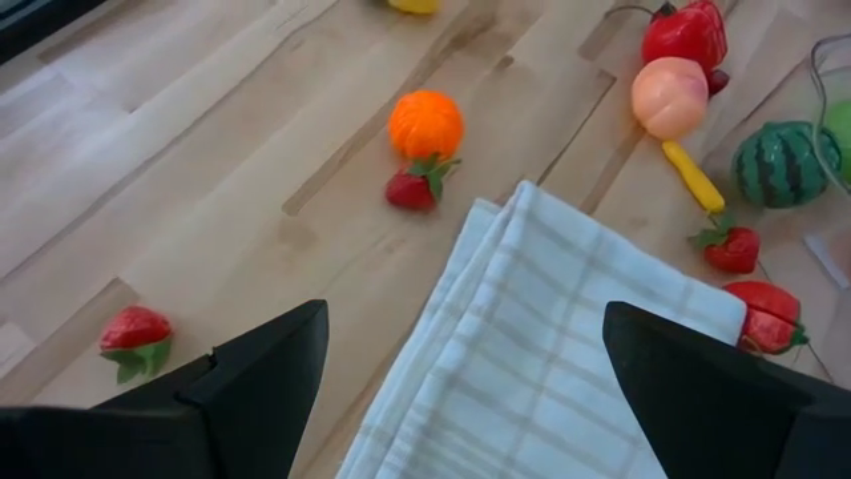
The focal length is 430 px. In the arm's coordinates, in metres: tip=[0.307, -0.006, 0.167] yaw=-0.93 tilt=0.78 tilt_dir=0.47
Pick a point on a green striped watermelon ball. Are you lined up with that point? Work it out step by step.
Green striped watermelon ball: at (778, 173)
Spot straight below the gripper: (406, 381)
Error right in the picture ≈ 0.255 m
Error up in the picture ≈ 0.139 m
Picture right, in the arm's axes = (cos(yaw), sin(yaw)) = (cos(-0.93), sin(-0.93)) = (0.598, -0.802)
Picture up, in the arm's axes = (-sin(yaw), cos(yaw)) = (0.802, 0.598)
Move = error right * picture right + error up * picture up = 0.255 * (0.598, -0.802) + 0.139 * (0.802, 0.598) = (0.264, -0.121) m
Target = tip + move = (0.307, -0.006) + (0.264, -0.121) = (0.571, -0.127) m
Length of the move = sqrt(0.264^2 + (-0.121)^2) = 0.290 m
Lined up (within 0.02 m)? 0.290 >= 0.02, so no
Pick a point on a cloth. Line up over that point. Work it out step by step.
Cloth: at (500, 405)
Spot straight below the gripper: (406, 381)
Error right in the picture ≈ 0.052 m
Error up in the picture ≈ -0.012 m
Picture right, in the arm's axes = (cos(yaw), sin(yaw)) = (cos(-0.93), sin(-0.93)) = (0.598, -0.802)
Picture up, in the arm's axes = (-sin(yaw), cos(yaw)) = (0.802, 0.598)
Move = error right * picture right + error up * picture up = 0.052 * (0.598, -0.802) + (-0.012) * (0.802, 0.598) = (0.021, -0.049) m
Target = tip + move = (0.307, -0.006) + (0.021, -0.049) = (0.328, -0.055) m
Length of the move = sqrt(0.021^2 + (-0.049)^2) = 0.053 m
Lined up to begin with (within 0.02 m)? 0.053 >= 0.02, so no
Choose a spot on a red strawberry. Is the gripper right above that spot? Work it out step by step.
Red strawberry: at (415, 185)
Spot straight below the gripper: (406, 381)
Error right in the picture ≈ 0.003 m
Error up in the picture ≈ 0.123 m
Picture right, in the arm's axes = (cos(yaw), sin(yaw)) = (cos(-0.93), sin(-0.93)) = (0.598, -0.802)
Picture up, in the arm's axes = (-sin(yaw), cos(yaw)) = (0.802, 0.598)
Move = error right * picture right + error up * picture up = 0.003 * (0.598, -0.802) + 0.123 * (0.802, 0.598) = (0.100, 0.071) m
Target = tip + move = (0.307, -0.006) + (0.100, 0.071) = (0.407, 0.065) m
Length of the move = sqrt(0.100^2 + 0.071^2) = 0.123 m
Lined up (within 0.02 m)? 0.123 >= 0.02, so no
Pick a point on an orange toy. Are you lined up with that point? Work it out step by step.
Orange toy: at (427, 121)
Spot straight below the gripper: (406, 381)
Error right in the picture ≈ 0.009 m
Error up in the picture ≈ 0.166 m
Picture right, in the arm's axes = (cos(yaw), sin(yaw)) = (cos(-0.93), sin(-0.93)) = (0.598, -0.802)
Picture up, in the arm's axes = (-sin(yaw), cos(yaw)) = (0.802, 0.598)
Move = error right * picture right + error up * picture up = 0.009 * (0.598, -0.802) + 0.166 * (0.802, 0.598) = (0.139, 0.092) m
Target = tip + move = (0.307, -0.006) + (0.139, 0.092) = (0.446, 0.086) m
Length of the move = sqrt(0.139^2 + 0.092^2) = 0.167 m
Lined up (within 0.02 m)? 0.167 >= 0.02, so no
